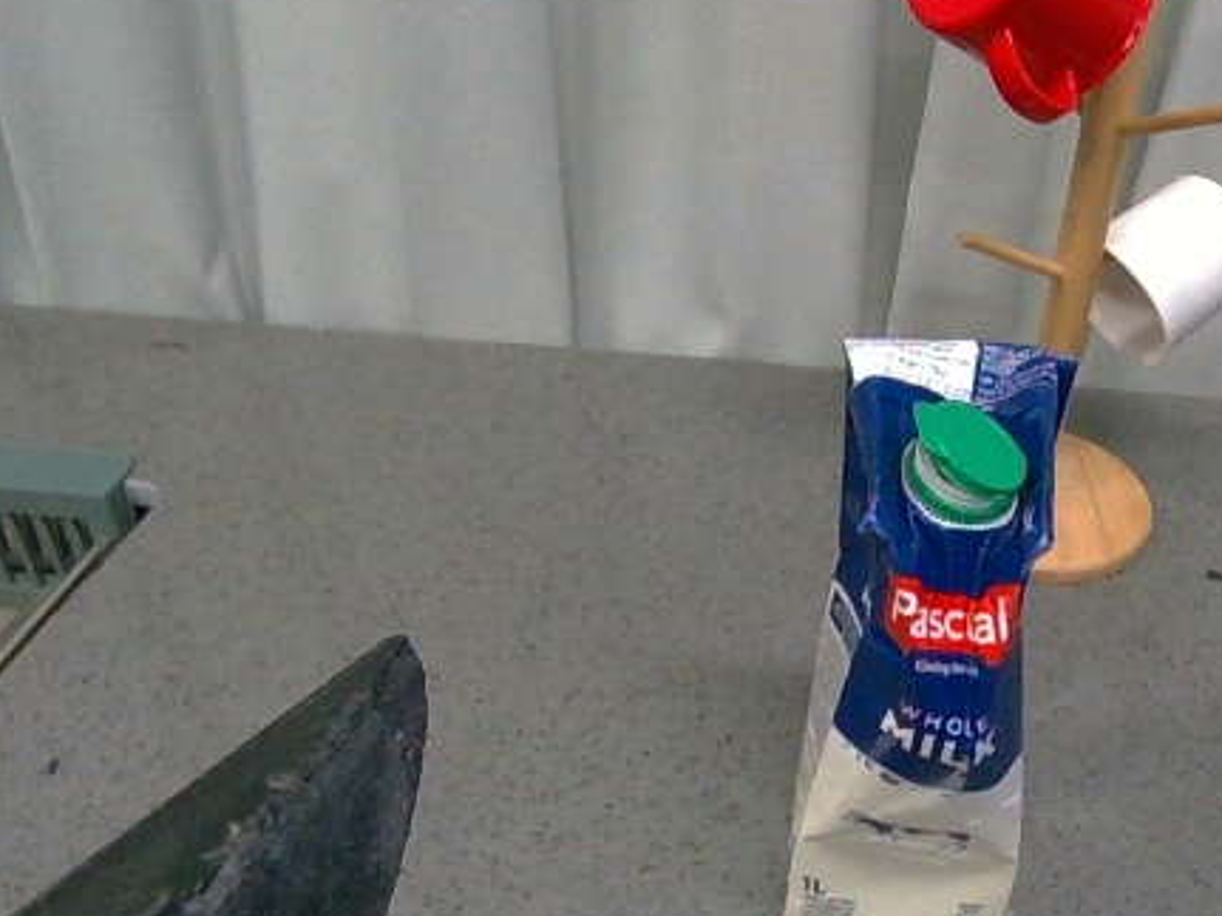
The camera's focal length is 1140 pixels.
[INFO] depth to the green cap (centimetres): 28.8
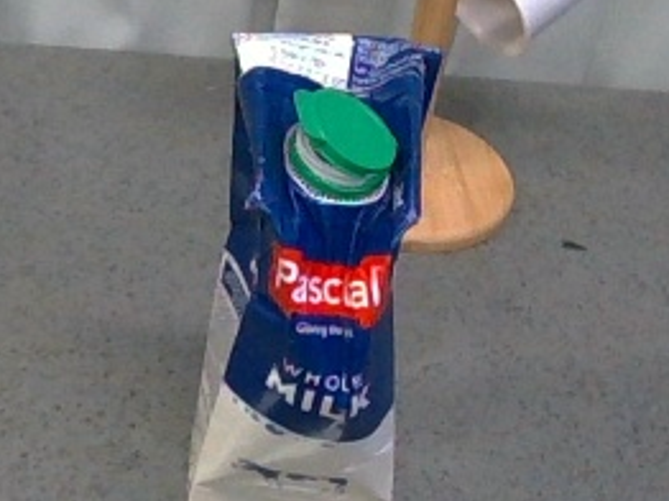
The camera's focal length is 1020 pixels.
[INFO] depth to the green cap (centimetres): 28.8
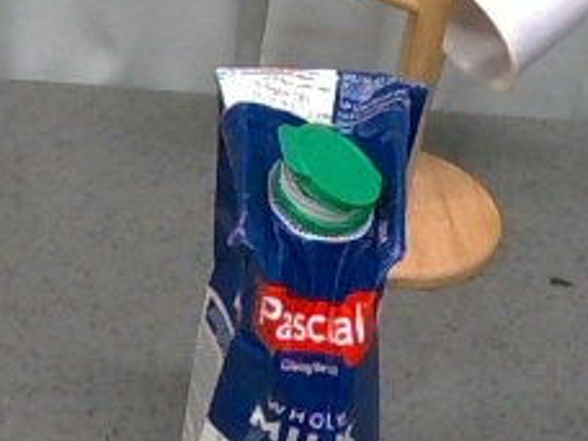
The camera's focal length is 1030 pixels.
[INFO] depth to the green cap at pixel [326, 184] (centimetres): 28.8
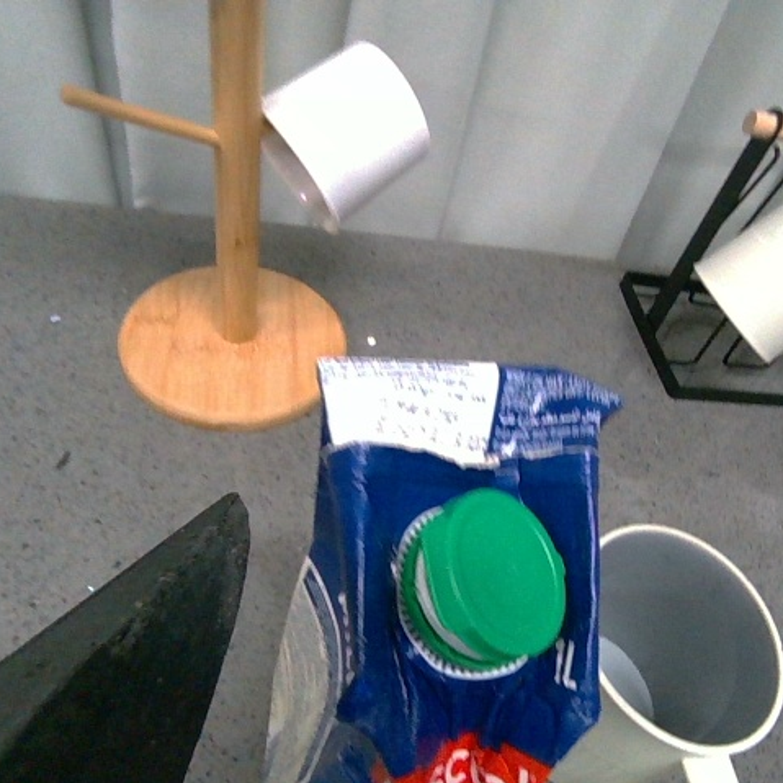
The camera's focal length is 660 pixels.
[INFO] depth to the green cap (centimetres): 10.8
